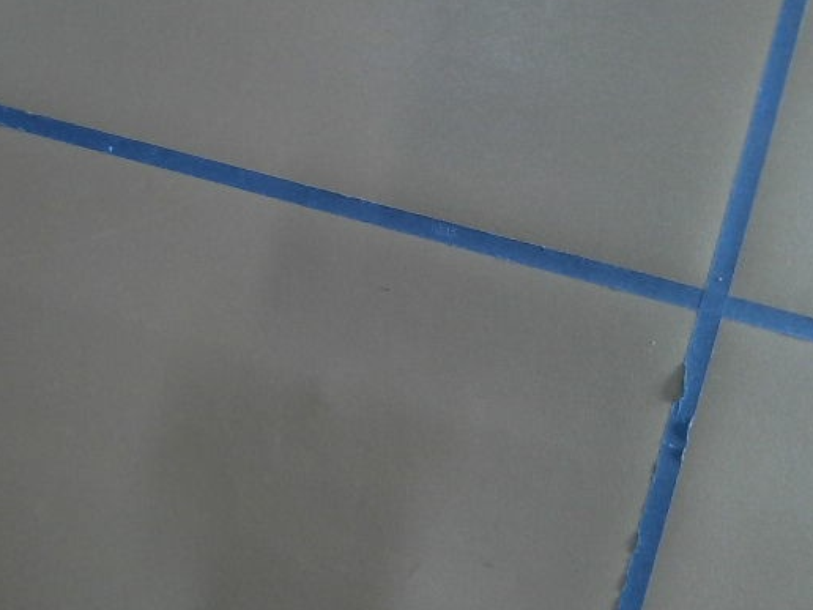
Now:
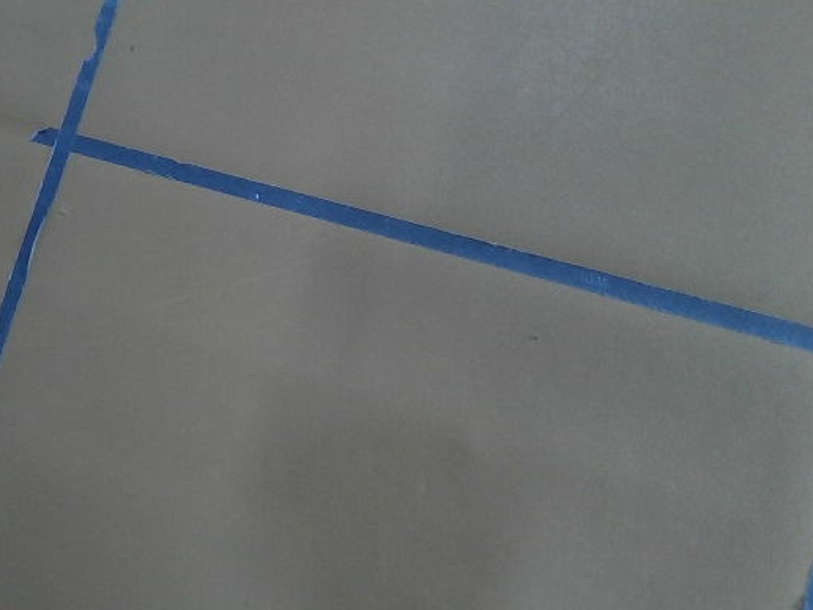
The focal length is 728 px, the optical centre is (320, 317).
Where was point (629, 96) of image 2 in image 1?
[477, 48]
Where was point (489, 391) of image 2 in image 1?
[342, 342]
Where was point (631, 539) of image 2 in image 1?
[476, 483]
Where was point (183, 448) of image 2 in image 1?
[37, 407]
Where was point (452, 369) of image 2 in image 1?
[306, 321]
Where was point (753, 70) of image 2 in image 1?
[595, 22]
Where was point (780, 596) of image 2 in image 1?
[615, 533]
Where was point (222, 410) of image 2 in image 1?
[77, 368]
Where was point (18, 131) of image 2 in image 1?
out of view
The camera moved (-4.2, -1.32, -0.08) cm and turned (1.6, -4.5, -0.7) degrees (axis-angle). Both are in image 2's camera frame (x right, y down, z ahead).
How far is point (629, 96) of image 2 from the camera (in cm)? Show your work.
Same point in image 1: (477, 48)
Lens distortion: small
Without the rotation = (477, 48) rotated by (-1.6, 4.5, 0.7) degrees = (539, 68)
Parallax in x = 539 − 629 = -90 px
Pixels from centre = 539 − 320 = 219 px
Depth = (focal length × move right − pixels from centre × move ahead) / parallax = (728 × (-4.2) − 219 × (-0.08)) / (-90) = (-3057.6 − (-17.52)) / (-90) = -3040.08 / (-90) = 33.8 cm
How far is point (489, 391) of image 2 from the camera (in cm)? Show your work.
Same point in image 1: (342, 342)
Lens distortion: small
Without the rotation = (342, 342) rotated by (-1.6, 4.5, 0.7) degrees = (399, 363)
Parallax in x = 399 − 489 = -90 px
Pixels from centre = 399 − 320 = 79 px
Depth = (focal length × move right − pixels from centre × move ahead) / parallax = (728 × (-4.2) − 79 × (-0.08)) / (-90) = (-3057.6 − (-6.32)) / (-90) = -3051.28 / (-90) = 33.9 cm
